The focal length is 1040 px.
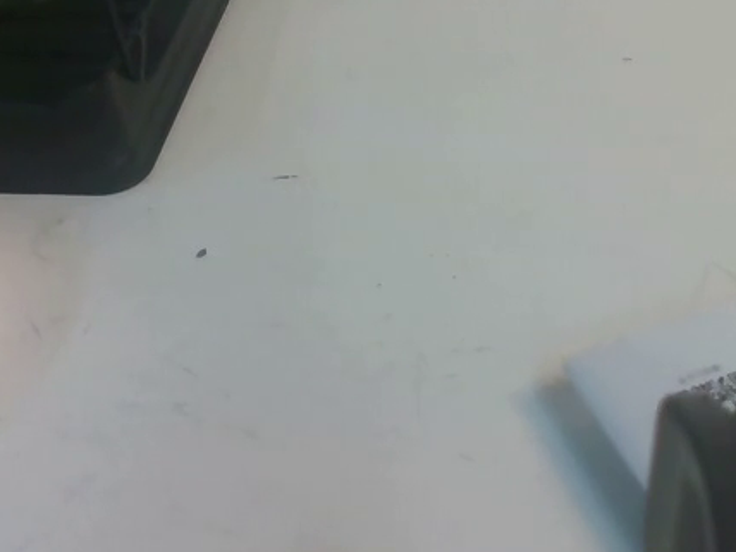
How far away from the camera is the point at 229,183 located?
37.6cm

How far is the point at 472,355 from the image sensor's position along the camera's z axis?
0.990ft

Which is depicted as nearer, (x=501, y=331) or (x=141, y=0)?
(x=501, y=331)

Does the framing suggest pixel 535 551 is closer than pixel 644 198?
Yes

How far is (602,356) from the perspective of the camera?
0.929ft

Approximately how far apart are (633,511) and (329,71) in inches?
9.23

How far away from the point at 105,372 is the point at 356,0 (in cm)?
23.4

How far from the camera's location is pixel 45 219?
371 millimetres

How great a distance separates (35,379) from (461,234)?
0.14m

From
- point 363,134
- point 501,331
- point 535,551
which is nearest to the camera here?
point 535,551

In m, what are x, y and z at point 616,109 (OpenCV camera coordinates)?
(0.091, -0.062, 0.388)

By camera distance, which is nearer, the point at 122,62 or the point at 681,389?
the point at 681,389

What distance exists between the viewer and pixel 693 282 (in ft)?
1.04

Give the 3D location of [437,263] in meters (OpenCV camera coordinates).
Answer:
(0.022, -0.004, 0.333)

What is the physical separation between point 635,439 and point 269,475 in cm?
9.4

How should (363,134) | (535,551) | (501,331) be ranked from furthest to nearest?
1. (363,134)
2. (501,331)
3. (535,551)

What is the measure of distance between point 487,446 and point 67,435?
11.8cm

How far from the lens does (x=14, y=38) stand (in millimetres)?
390

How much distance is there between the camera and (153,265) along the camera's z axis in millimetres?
346

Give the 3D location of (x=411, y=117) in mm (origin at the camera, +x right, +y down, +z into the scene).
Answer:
(17, -60, 396)

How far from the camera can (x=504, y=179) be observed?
362 millimetres

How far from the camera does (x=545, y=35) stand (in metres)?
0.43
